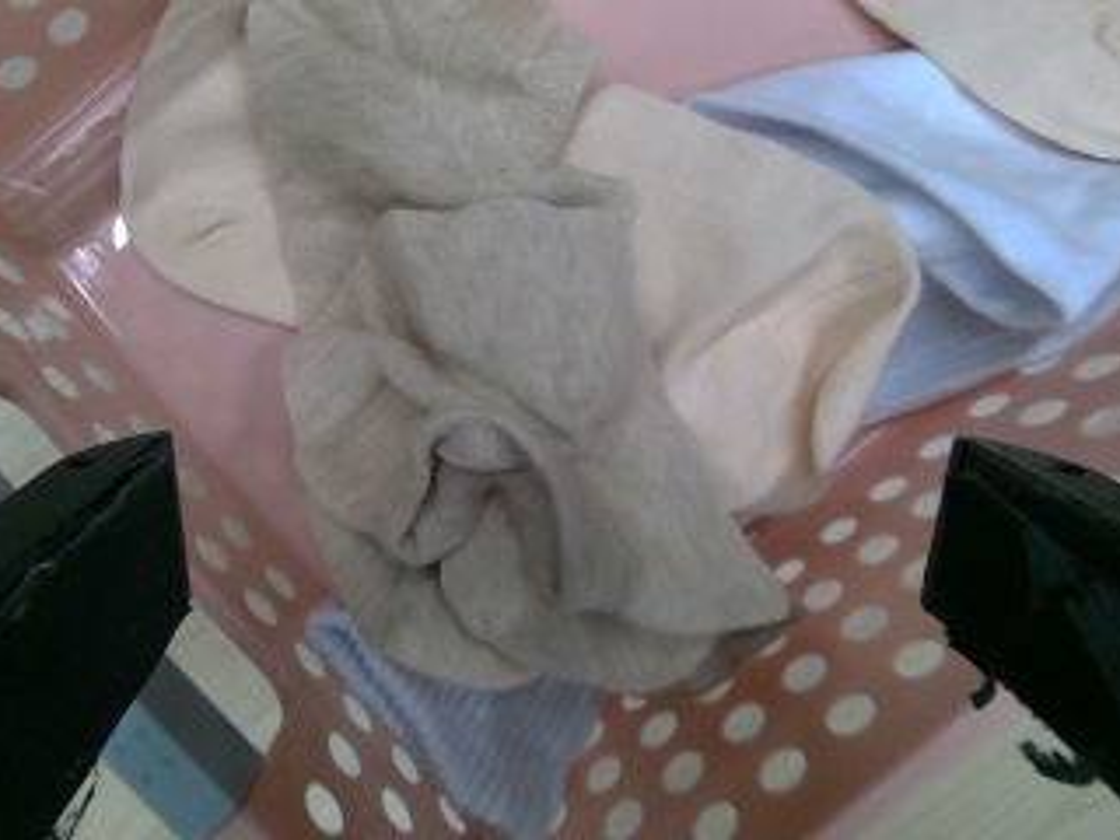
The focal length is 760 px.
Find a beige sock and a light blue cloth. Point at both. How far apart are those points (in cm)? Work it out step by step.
Beige sock: pixel (1100, 71), depth ~ 18.2 cm
Light blue cloth: pixel (1044, 229), depth ~ 15.5 cm
Gap across the image ~ 5.6 cm
Depth gap = 18.2 - 15.5 = 2.7 cm
Total distance = sqrt(gap across the image**2 + depth gap**2) = sqrt(5.6**2 + 2.7**2) = 6.2 cm
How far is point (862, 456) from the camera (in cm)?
19.0
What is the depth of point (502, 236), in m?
0.147
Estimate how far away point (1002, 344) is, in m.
0.175
